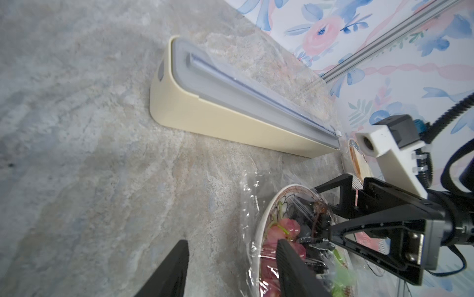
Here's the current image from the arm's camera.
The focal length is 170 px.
<question>Distance, please: fingertips to the plastic wrap at x=284, y=210. Use cm. Roughly is fine.</question>
<answer>13</answer>
